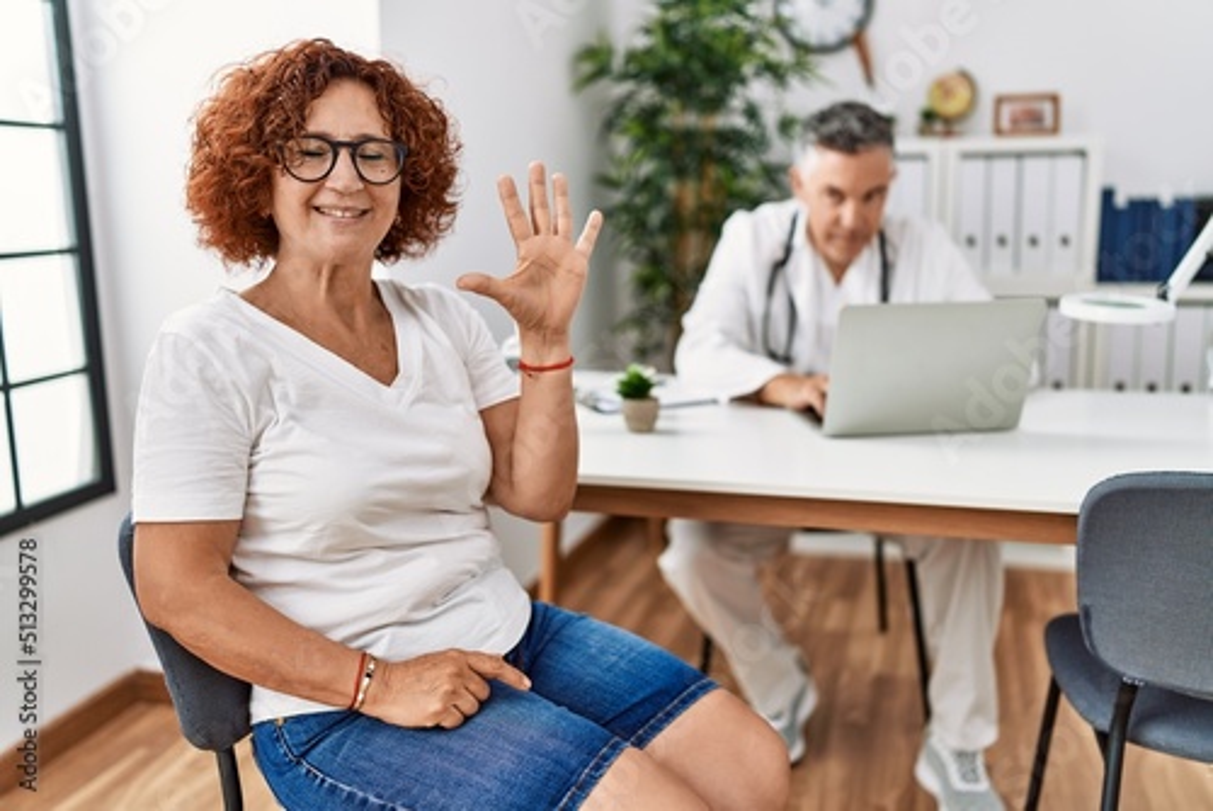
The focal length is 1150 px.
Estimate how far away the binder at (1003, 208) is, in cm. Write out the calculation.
Opposite edges: (1003, 155), (1000, 276)
Actual span ≈ 35.3 cm
Apparent span = √((1003 - 1000)² + (276 - 155)²) = 121 px
Distance from the camera = focal length · actual span / apparent span = 1150 · 35.3 / 121 = 335.5 cm
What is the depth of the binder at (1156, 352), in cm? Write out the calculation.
Opposite edges: (1158, 325), (1154, 390)
Actual span ≈ 19.1 cm
Apparent span = √((1158 - 1154)² + (390 - 325)²) = 65 px
Distance from the camera = focal length · actual span / apparent span = 1150 · 19.1 / 65 = 337.9 cm
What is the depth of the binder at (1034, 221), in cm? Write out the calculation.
Opposite edges: (1037, 155), (1034, 274)
Actual span ≈ 34.4 cm
Apparent span = √((1037 - 1034)² + (274 - 155)²) = 119 px
Distance from the camera = focal length · actual span / apparent span = 1150 · 34.4 / 119 = 332.4 cm
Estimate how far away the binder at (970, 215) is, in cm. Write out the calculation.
Opposite edges: (977, 155), (977, 271)
Actual span ≈ 33.8 cm
Apparent span = 271 - 155 = 116 px
Distance from the camera = focal length · actual span / apparent span = 1150 · 33.8 / 116 = 335.1 cm
